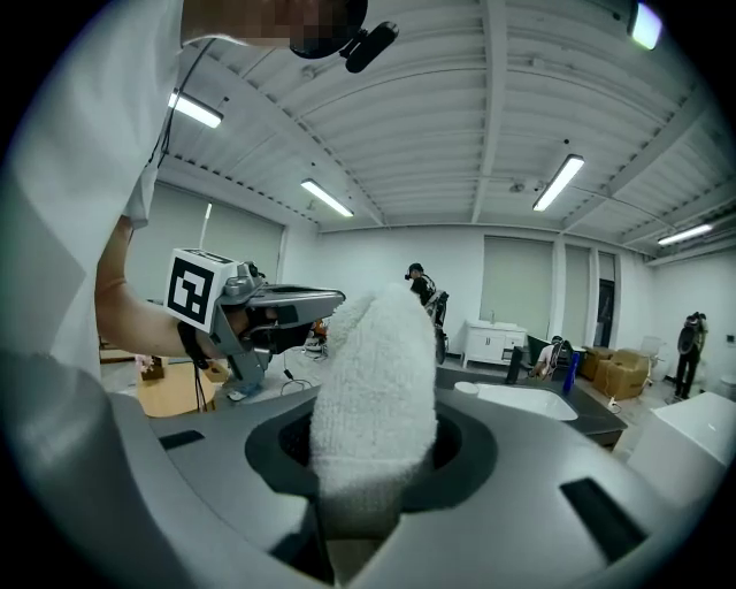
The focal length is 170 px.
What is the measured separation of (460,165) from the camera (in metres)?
1.959

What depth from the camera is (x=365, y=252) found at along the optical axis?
453.8 centimetres

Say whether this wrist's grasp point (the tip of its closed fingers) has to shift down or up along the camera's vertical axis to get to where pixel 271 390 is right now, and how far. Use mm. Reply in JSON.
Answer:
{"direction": "down", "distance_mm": 1112}

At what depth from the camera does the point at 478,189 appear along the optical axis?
2.123m

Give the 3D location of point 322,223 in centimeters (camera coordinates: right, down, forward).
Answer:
(-148.2, -211.1, 500.3)

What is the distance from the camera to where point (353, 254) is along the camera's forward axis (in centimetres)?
467.6

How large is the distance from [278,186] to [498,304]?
529.1 cm

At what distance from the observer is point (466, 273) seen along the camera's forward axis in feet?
11.497

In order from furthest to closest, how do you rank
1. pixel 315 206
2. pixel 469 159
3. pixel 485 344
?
pixel 315 206 > pixel 485 344 > pixel 469 159

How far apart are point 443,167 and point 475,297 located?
2.633 m

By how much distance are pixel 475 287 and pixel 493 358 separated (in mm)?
1519

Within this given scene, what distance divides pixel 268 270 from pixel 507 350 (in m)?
5.713

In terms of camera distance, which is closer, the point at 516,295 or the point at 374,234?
the point at 516,295

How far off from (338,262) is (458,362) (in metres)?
3.953

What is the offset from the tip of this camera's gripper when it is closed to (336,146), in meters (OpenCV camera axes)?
(-0.478, -2.097, 1.878)

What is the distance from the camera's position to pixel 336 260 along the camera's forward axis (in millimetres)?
4918

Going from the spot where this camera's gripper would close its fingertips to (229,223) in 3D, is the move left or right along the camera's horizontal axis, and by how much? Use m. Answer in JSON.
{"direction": "left", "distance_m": 3.175}

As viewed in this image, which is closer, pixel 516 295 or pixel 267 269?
pixel 516 295

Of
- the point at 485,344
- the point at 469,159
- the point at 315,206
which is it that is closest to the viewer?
the point at 469,159

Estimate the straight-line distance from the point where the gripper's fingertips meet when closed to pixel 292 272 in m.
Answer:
5.043

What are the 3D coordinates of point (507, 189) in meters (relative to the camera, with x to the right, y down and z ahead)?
(2.174, -1.648, 2.095)

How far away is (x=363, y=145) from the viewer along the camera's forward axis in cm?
193.6

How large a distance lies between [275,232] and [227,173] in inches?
75.26

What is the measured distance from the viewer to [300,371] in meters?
2.391

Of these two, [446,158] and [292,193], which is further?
[292,193]

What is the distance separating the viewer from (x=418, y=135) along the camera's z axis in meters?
1.621

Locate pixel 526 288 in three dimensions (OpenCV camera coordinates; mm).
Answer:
(3299, -97, 2975)
